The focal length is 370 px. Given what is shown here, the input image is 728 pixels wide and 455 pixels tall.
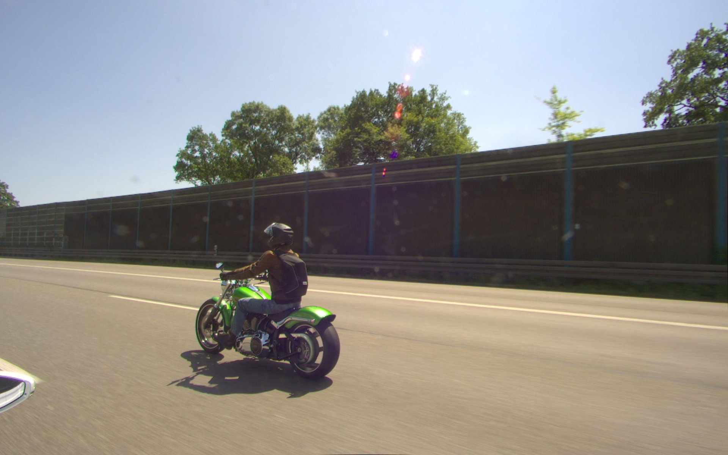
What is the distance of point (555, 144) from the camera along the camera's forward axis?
44.3ft

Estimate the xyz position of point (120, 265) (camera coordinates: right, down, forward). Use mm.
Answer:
(-14150, 1767, 21591)

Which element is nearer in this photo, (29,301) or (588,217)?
(29,301)

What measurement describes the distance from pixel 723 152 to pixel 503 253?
6.90m

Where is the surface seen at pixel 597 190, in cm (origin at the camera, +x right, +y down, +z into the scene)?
(792, -144, 1263)

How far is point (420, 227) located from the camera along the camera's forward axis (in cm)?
1598

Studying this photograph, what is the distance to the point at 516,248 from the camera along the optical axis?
13.9 meters

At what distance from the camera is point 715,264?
36.1ft

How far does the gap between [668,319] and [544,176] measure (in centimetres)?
721

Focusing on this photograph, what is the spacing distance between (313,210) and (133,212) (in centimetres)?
1746

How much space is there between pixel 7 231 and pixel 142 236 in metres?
27.1

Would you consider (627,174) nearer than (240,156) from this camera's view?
Yes

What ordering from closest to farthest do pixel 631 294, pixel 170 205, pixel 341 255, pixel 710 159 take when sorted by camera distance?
pixel 631 294 < pixel 710 159 < pixel 341 255 < pixel 170 205

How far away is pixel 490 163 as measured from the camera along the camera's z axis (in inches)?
575

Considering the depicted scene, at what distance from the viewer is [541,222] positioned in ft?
44.2

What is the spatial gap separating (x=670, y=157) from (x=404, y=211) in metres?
9.32

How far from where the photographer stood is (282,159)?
148ft

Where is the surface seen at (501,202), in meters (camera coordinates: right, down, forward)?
(5.23, -1.18, 14.26)

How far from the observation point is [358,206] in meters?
17.7

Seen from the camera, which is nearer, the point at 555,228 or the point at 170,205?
the point at 555,228

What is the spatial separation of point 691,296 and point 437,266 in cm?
728

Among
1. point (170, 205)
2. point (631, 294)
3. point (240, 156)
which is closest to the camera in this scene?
point (631, 294)

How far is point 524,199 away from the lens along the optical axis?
13880mm
